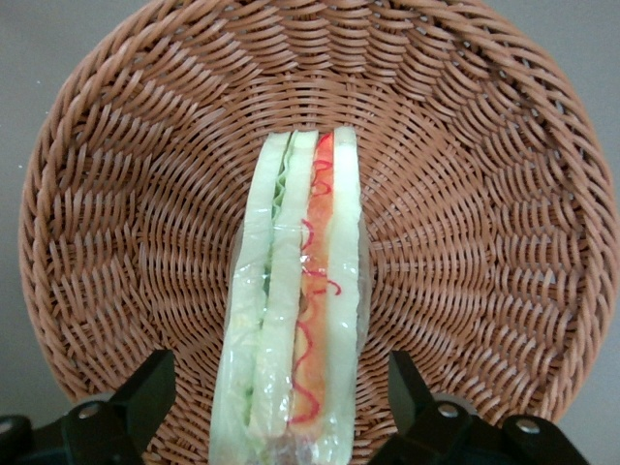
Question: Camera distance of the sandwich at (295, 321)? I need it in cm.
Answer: 13.7 centimetres

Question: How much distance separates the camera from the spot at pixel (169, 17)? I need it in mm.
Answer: 161 millimetres

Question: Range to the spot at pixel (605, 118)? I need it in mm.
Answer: 218 millimetres

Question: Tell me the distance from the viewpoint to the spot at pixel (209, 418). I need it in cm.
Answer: 23.9 centimetres

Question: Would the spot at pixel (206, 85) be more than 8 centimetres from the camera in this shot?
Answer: Yes

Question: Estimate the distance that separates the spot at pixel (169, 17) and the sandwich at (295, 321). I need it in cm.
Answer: 13.9 centimetres

